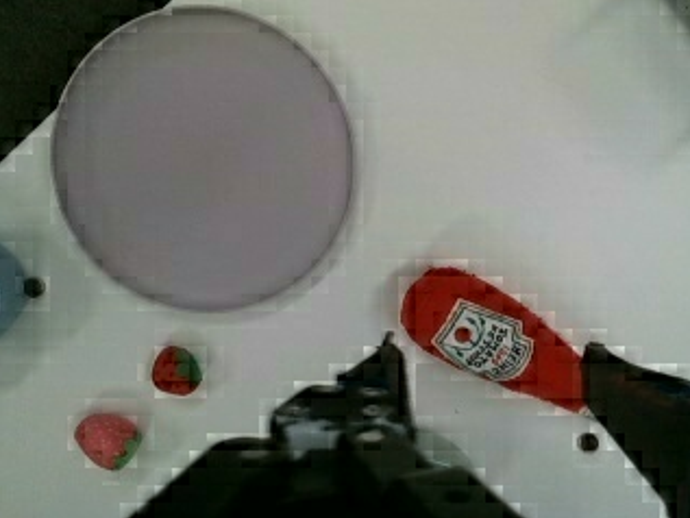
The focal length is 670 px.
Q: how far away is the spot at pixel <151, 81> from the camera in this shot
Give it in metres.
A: 0.549 metres
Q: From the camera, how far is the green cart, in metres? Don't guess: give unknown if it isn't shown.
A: unknown
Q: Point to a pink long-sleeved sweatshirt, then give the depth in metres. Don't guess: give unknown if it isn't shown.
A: unknown
